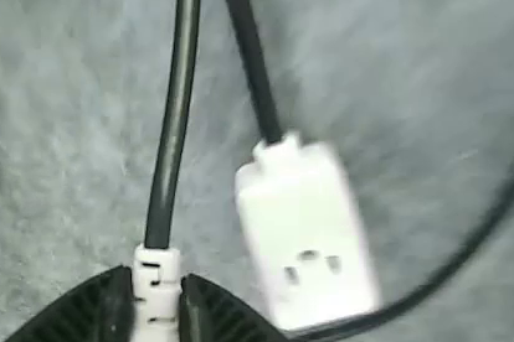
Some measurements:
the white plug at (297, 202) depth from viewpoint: 140 millimeters
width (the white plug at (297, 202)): 29 millimeters
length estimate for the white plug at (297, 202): 52 millimeters
